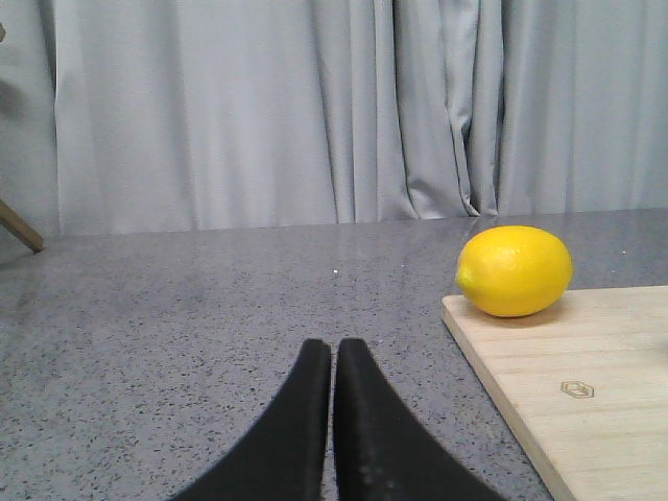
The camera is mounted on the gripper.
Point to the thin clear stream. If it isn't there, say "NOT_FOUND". NOT_FOUND
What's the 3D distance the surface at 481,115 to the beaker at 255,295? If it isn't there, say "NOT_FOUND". NOT_FOUND
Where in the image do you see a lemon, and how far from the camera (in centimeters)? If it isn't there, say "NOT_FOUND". 516,270, 34.1 cm
